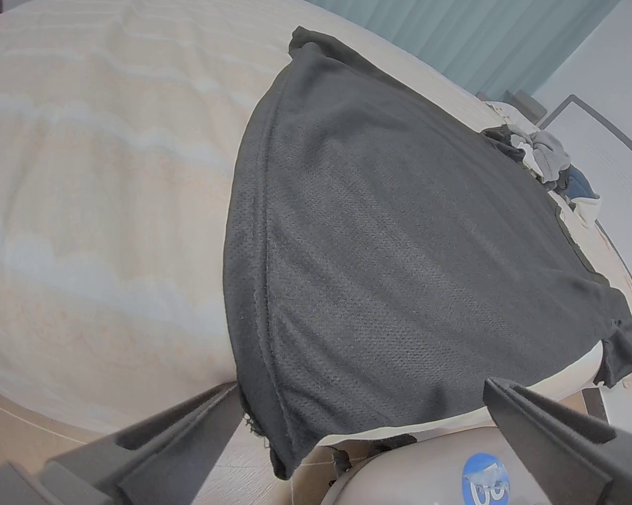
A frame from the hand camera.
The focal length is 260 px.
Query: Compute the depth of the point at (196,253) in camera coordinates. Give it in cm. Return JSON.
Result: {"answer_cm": 9.7}
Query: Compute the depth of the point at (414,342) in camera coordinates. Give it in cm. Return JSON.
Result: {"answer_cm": 10.6}
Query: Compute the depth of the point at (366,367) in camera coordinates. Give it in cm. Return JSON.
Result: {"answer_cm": 9.4}
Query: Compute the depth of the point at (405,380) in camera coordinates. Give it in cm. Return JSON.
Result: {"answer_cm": 9.7}
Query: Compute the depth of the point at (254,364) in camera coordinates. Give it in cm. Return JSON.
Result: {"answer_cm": 8.5}
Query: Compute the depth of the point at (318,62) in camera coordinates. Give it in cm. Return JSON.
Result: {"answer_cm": 24.5}
